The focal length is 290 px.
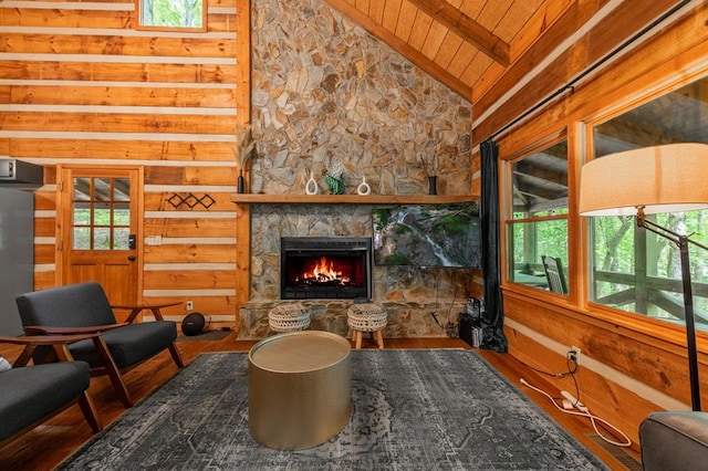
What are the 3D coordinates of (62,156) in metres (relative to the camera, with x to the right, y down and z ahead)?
(-3.65, -0.99, 3.57)

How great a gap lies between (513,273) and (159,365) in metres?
3.51

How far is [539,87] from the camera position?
2400mm

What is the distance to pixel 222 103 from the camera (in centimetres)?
369

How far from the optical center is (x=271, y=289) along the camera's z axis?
352cm

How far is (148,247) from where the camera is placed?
3611mm

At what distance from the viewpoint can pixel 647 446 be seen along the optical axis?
0.84m

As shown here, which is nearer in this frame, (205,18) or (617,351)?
(617,351)

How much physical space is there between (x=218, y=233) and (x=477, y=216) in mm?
3165

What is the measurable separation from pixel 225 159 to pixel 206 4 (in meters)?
2.00

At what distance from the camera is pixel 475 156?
360cm

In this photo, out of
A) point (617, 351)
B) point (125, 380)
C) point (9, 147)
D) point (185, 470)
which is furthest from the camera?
point (9, 147)

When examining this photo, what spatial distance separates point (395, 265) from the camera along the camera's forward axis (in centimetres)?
345

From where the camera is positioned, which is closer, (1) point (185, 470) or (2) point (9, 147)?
(1) point (185, 470)

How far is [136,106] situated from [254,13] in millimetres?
1919

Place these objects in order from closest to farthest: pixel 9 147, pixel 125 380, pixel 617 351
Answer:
pixel 617 351 < pixel 125 380 < pixel 9 147

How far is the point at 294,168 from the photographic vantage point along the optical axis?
3.60m

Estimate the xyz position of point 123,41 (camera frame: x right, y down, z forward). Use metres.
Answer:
(-2.93, -2.46, 3.62)

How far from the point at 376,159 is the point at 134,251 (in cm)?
327

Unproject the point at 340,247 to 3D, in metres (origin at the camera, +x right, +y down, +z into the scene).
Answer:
(-0.17, 0.14, 3.51)

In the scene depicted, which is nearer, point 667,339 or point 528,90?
point 667,339

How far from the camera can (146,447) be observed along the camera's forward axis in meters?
1.53

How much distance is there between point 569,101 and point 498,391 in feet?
7.18
